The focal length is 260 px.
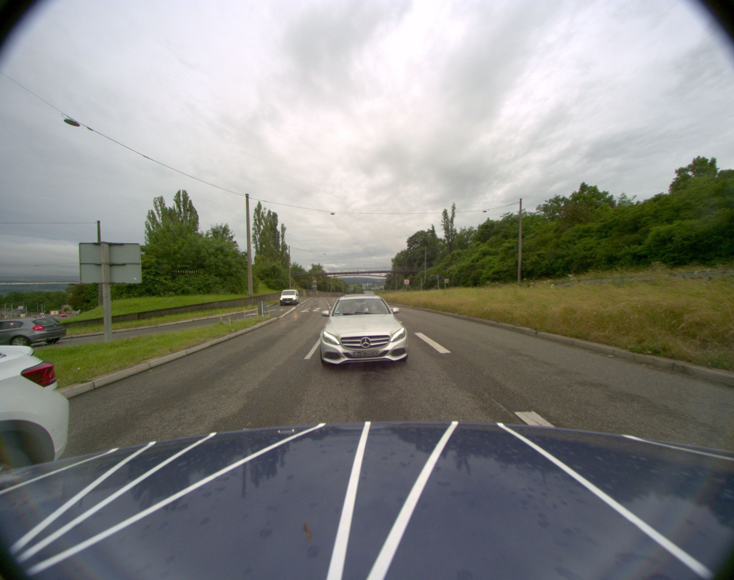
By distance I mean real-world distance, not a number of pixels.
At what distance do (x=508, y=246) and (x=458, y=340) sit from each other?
38.2 m

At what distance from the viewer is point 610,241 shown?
967 inches

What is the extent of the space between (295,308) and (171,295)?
1277 cm

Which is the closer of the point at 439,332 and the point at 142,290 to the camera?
the point at 439,332

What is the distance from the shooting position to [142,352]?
723 cm

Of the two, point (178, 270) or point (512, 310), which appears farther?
point (178, 270)

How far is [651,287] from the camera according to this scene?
7.90m

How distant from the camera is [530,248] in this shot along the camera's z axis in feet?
125

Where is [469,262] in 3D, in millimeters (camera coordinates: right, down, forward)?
(19880, -6033, 50430)

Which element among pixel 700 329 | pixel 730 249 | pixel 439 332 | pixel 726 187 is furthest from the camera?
pixel 726 187

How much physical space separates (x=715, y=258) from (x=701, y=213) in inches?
179

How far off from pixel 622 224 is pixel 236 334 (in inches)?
1355

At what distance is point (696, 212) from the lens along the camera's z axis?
19.5 m

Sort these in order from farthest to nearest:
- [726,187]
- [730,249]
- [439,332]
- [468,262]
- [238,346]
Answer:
[468,262] > [726,187] > [730,249] > [439,332] > [238,346]

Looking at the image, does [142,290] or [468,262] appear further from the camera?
[468,262]

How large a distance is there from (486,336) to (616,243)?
977 inches

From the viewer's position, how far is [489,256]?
44628mm

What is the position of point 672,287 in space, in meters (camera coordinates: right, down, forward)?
(7.92, -0.14, 6.72)

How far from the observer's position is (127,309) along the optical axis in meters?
20.0

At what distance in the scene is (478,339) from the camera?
26.4 feet

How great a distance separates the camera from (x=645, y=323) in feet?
17.9

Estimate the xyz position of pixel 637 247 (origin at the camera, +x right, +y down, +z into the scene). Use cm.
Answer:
(2285, -380, 2192)

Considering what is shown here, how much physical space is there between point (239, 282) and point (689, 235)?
40785mm
